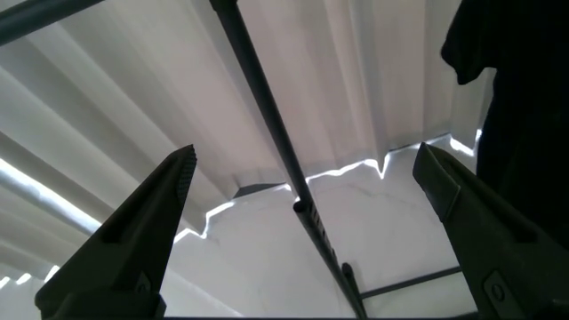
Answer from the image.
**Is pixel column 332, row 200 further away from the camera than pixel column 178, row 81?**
yep

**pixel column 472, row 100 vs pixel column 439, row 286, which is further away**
pixel column 472, row 100

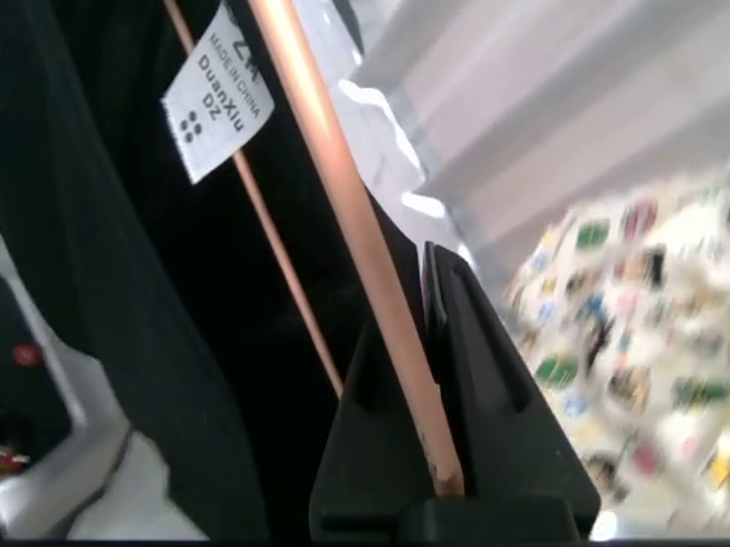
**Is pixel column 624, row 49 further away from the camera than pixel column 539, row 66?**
nope

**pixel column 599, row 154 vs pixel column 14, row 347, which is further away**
pixel column 599, row 154

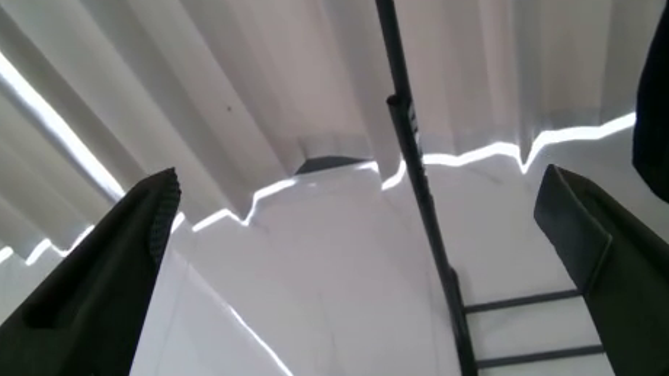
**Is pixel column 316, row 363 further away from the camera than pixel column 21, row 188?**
nope

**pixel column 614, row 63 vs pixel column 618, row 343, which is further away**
pixel column 614, row 63

